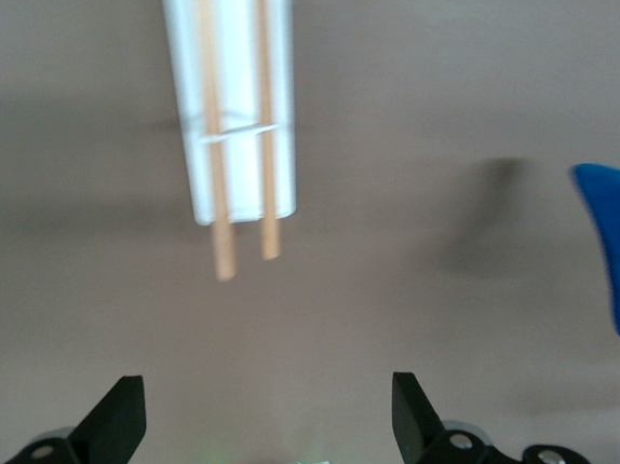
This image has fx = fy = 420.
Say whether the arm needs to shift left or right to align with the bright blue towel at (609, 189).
Right
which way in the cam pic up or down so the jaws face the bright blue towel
Up
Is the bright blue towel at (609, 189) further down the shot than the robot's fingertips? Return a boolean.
False
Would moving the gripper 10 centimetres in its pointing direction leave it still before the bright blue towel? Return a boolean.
True
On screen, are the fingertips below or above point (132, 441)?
Above
